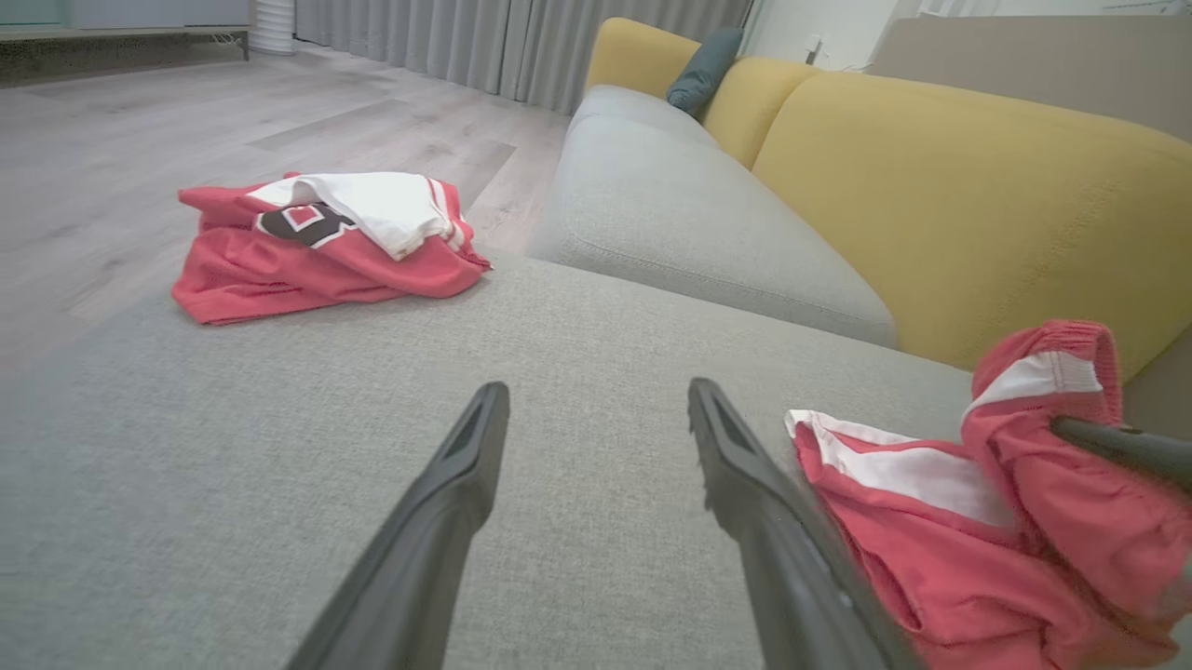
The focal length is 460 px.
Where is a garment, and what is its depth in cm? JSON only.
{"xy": [317, 240], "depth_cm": 26.4}
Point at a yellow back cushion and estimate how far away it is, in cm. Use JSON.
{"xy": [999, 206], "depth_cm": 60.8}
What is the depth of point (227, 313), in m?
0.253
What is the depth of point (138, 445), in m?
0.185
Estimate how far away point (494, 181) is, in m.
1.726
